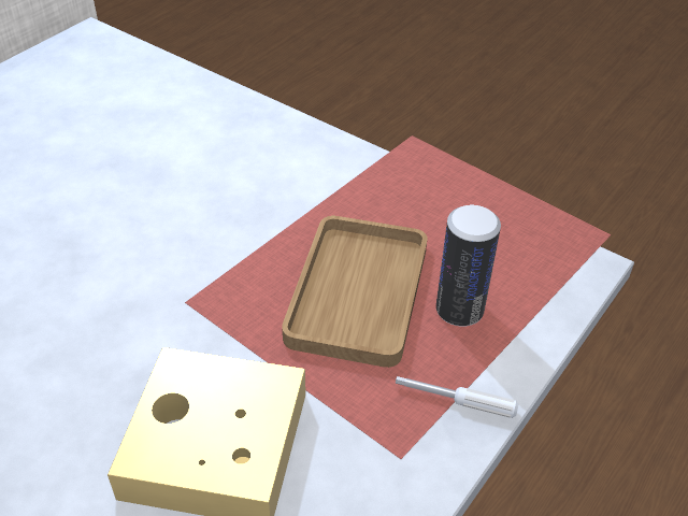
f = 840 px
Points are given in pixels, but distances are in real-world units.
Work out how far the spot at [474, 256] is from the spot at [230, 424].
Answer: Roughly 0.286 meters
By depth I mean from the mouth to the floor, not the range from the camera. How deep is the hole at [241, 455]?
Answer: Roughly 0.014 meters
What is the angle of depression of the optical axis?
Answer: Roughly 44°
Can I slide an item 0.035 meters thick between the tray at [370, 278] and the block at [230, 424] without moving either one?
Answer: Yes
